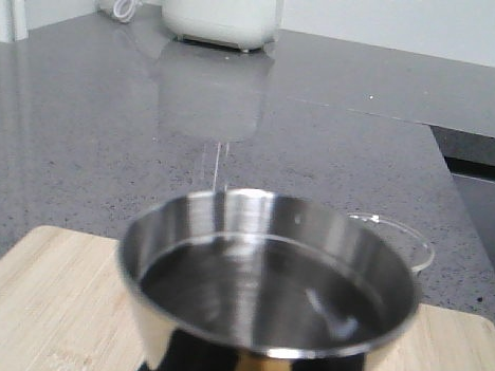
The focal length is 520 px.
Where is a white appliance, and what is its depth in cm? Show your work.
Pixel: (223, 18)
Endpoints: (165, 26), (278, 26)
Apparent size = 278 - 165 = 113 px
Real size ≈ 20.1 cm
Depth = focal length × real size / apparent size = 520 × 20.1 / 113 = 92.5 cm
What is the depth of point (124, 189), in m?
0.418
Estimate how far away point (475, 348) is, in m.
0.280
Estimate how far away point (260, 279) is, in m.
0.110
